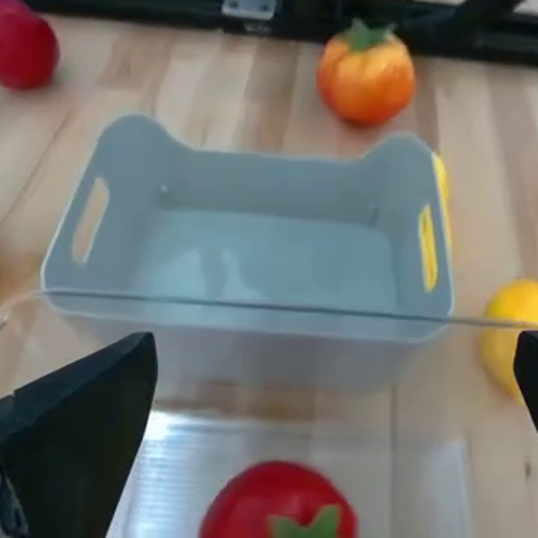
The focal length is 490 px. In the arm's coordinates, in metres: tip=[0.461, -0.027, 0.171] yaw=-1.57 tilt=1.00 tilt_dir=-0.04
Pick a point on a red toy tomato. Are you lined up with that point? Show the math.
Red toy tomato: pixel (278, 501)
Going straight down, the gripper lands at: (297, 487)
Offset right in the image ≈ -0.008 m
Offset up in the image ≈ -0.006 m
Image right, in the arm's axes = (cos(yaw), sin(yaw)) = (cos(-1.57), sin(-1.57)) = (0.001, -1.000)
Image up, in the arm's axes = (-sin(yaw), cos(yaw)) = (1.000, 0.001)
Move = offset right × image right + offset up × image up = -0.008 × (0.001, -1.000) + (-0.006) × (1.000, 0.001) = (-0.006, 0.008) m
New position = tip + move = (0.461, -0.027) + (-0.006, 0.008) = (0.455, -0.019) m
Length of the move = √((-0.006)² + 0.008²) = 0.010 m
Lined up (within 0.02 m)? 0.010 < 0.02, so yes
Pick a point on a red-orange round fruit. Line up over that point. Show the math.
Red-orange round fruit: pixel (365, 69)
Going straight down, the gripper lands at: (297, 487)
Offset right in the image ≈ 0.053 m
Offset up in the image ≈ 0.300 m
Image right, in the arm's axes = (cos(yaw), sin(yaw)) = (cos(-1.57), sin(-1.57)) = (0.001, -1.000)
Image up, in the arm's axes = (-sin(yaw), cos(yaw)) = (1.000, 0.001)
Move = offset right × image right + offset up × image up = 0.053 × (0.001, -1.000) + 0.300 × (1.000, 0.001) = (0.300, -0.053) m
New position = tip + move = (0.461, -0.027) + (0.300, -0.053) = (0.761, -0.080) m
Length of the move = √(0.300² + (-0.053)²) = 0.305 m
Already lined up (within 0.02 m)? 0.305 ≥ 0.02, so no
